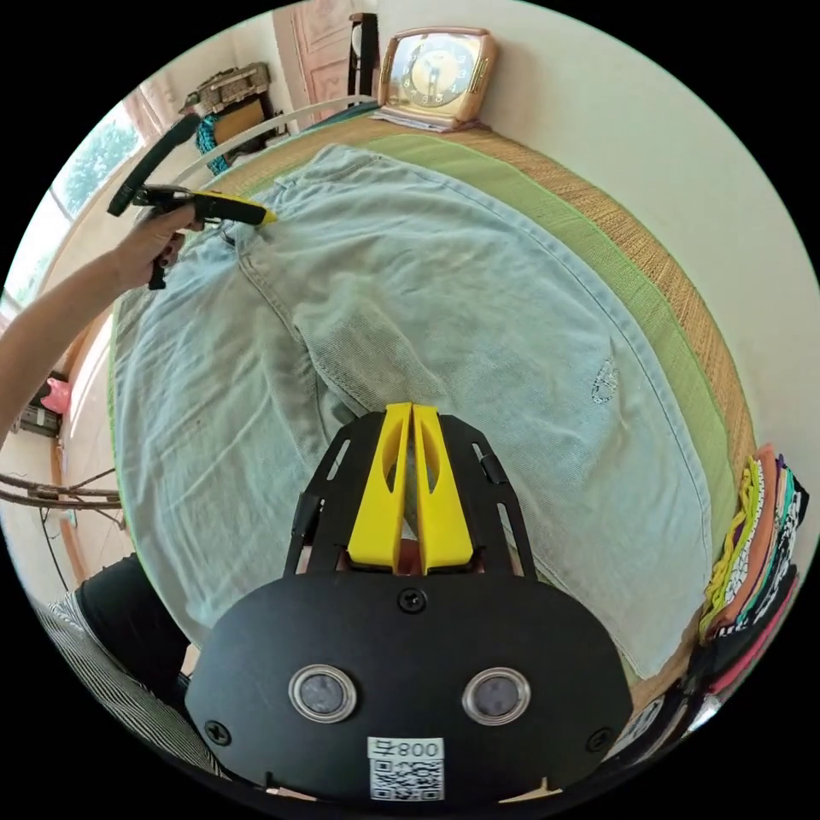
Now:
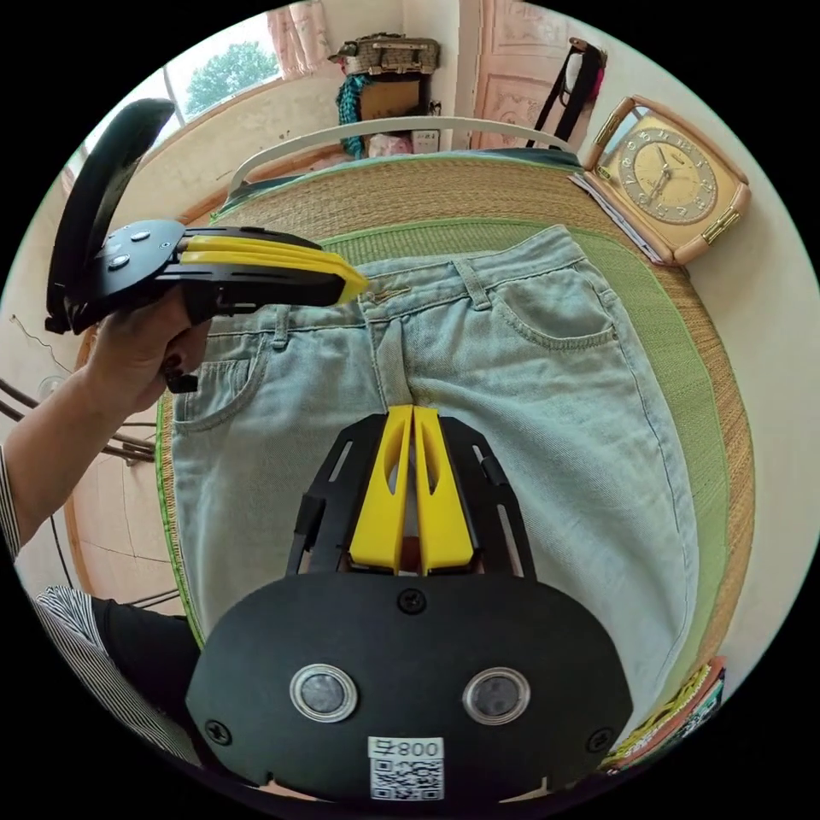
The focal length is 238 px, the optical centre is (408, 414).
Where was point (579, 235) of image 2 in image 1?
[361, 143]
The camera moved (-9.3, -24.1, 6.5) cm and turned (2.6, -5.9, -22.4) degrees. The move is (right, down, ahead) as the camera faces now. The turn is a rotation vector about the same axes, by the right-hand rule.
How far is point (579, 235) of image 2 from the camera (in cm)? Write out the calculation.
Match in image 1: (361, 143)
Lens distortion: too large to triangulate
Depth by eye ≈ 21.3 cm
